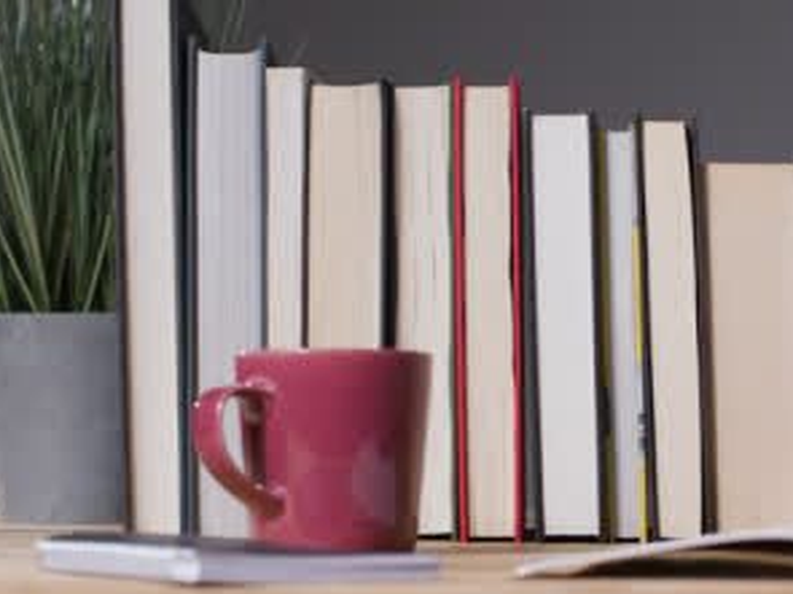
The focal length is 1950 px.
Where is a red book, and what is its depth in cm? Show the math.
Pixel: (458, 337)
Edges: (458, 79), (463, 541)
Size in pixels = sqrt((463 - 458)**2 + (541 - 79)**2) = 462 px
Real size ~ 24.0 cm
Distance = focal length * real size / size in pixels = 1950 * 24.0 / 462 = 101.3 cm
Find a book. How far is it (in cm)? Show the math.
Pixel: (229, 243)
Edges: (219, 533), (229, 55)
Size in pixels = sqrt((229 - 219)**2 + (533 - 55)**2) = 478 px
Real size ~ 24.6 cm
Distance = focal length * real size / size in pixels = 1950 * 24.6 / 478 = 100.4 cm
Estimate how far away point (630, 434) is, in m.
1.02
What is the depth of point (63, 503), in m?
1.05
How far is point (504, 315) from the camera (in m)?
1.02
